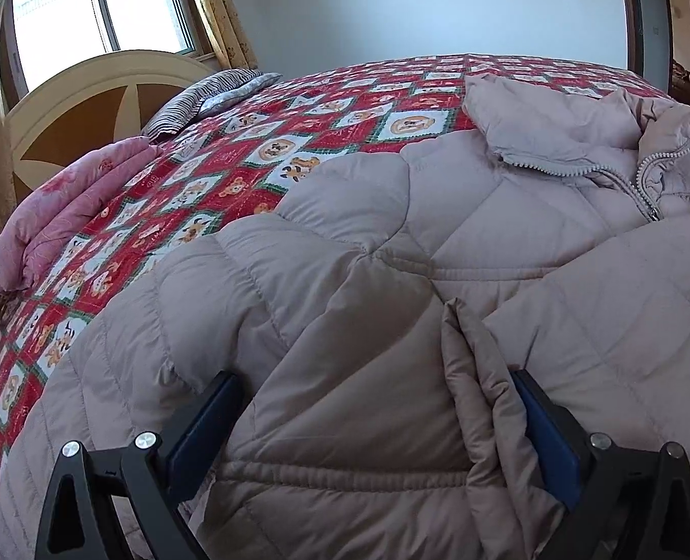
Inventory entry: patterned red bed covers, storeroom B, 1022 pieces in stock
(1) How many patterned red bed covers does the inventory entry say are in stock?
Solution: 1022 pieces
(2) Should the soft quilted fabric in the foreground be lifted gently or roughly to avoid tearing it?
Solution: Gently
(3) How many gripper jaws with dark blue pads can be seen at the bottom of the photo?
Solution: Two
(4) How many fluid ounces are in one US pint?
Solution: There are 16 US fluid ounces in one US pint.
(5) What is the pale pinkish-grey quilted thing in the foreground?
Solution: It is a padded jacket.
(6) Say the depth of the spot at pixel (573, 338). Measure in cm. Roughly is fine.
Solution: Approximately 8 cm.
